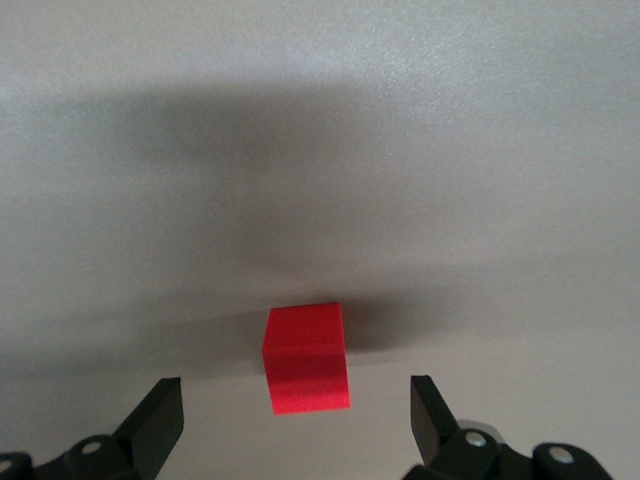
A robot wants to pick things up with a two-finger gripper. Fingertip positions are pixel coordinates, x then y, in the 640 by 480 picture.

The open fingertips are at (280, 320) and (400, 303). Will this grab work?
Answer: No

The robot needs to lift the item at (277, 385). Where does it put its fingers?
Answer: [[250, 352], [367, 340]]

